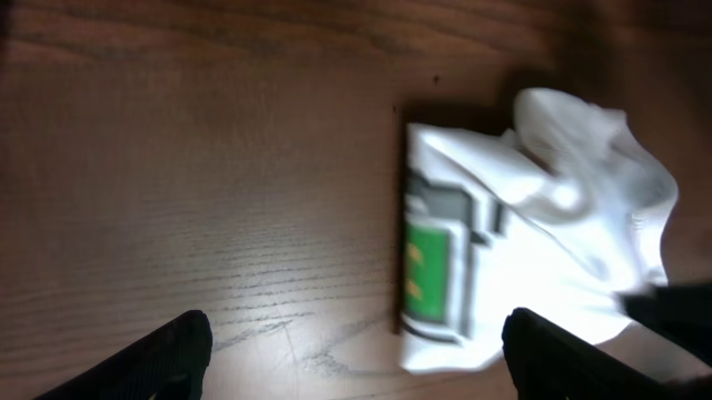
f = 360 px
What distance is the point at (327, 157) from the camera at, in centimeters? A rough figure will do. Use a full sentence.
The range from the camera to the point at (327, 157) is 25 cm.
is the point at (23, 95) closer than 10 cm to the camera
nope
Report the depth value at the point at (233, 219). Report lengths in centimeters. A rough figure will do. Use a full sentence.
The camera is separated from the point at (233, 219) by 24 cm.
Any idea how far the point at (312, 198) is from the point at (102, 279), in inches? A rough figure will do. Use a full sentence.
In the real scene, the point at (312, 198) and the point at (102, 279) are separated by 5 in, point to point.
